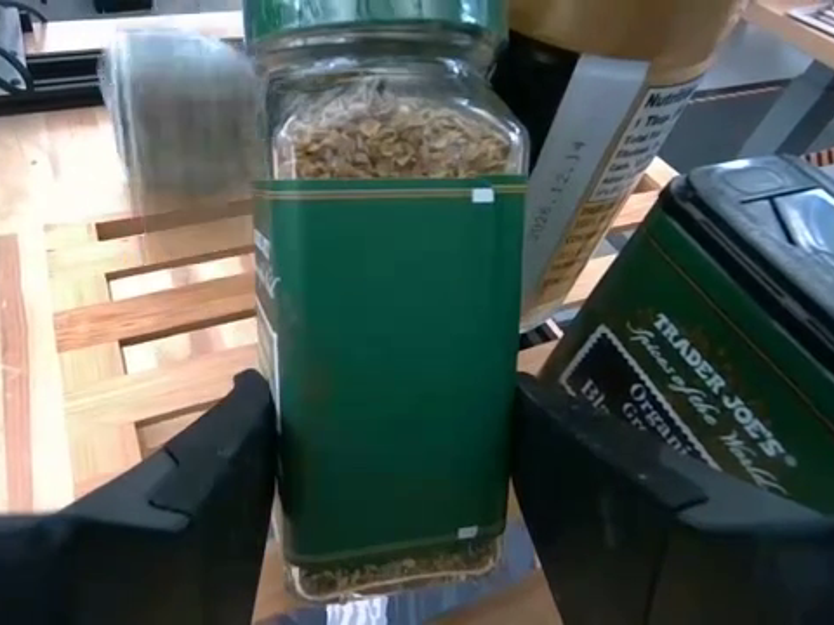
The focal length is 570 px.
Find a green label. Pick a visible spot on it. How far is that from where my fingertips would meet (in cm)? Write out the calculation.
Where the fingertips would meet: at (390, 405), depth: about 10.9 cm
Green label: at (386, 254), depth: about 8.3 cm
Forward = object depth - fingertip depth = 8.3 - 10.9 = -2.6 cm
Right of the fingertips: about -0.3 cm
Down from the fingertips: about -2.7 cm
Total distance = sqrt(forward^2 + right^2 + down^2) = sqrt((-2.6)^2 + (-0.3)^2 + (-2.7)^2) = 3.8 cm
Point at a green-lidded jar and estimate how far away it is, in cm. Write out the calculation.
Position in the image: (391, 191)
Opposite edges: (259, 301), (518, 290)
Span in pixels = sqrt((518 - 259)^2 + (301 - 290)^2) = 259 px
Actual span: about 4.0 cm
Depth = focal length * actual span / span in pixels = 570 * 4.0 / 259 = 8.8 cm
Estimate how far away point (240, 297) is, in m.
0.167
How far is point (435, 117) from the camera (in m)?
0.081
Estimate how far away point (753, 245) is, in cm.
8.3
